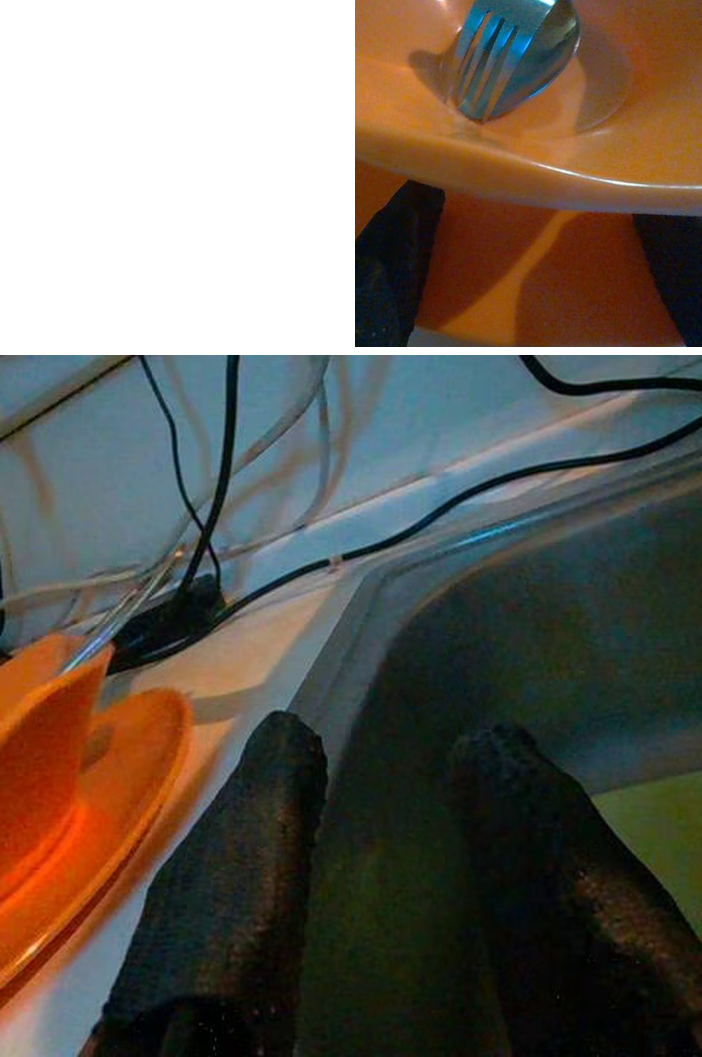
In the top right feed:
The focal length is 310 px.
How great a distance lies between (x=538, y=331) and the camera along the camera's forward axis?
0.078 m

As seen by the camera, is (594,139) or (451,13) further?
(451,13)

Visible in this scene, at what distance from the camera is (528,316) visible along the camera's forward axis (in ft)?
0.264

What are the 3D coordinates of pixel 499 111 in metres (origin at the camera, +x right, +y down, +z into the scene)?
(-0.010, -0.021, 0.103)

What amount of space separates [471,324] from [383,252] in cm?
3.1

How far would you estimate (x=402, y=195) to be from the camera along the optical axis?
7.4 centimetres

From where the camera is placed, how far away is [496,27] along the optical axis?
3.61 inches

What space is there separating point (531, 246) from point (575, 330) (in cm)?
2.5

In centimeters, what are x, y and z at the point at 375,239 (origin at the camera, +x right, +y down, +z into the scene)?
(-3.3, 1.4, 6.3)

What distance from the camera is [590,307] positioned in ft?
0.270

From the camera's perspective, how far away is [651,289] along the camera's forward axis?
0.281 feet

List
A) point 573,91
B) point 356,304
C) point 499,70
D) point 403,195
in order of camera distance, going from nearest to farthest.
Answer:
point 356,304
point 403,195
point 499,70
point 573,91

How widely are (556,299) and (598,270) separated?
1.5 centimetres

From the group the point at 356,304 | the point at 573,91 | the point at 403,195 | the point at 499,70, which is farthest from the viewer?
the point at 573,91

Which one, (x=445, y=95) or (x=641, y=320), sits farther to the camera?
(x=445, y=95)

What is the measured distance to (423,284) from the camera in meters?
0.078

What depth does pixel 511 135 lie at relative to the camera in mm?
103

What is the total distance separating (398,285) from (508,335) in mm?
31

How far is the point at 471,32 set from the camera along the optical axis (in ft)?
0.307

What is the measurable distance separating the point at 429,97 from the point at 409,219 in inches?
1.90

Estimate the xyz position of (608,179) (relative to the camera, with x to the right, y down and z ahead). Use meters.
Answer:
(0.013, 0.001, 0.050)

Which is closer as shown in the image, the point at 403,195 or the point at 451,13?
the point at 403,195

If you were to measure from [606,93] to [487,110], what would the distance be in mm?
51
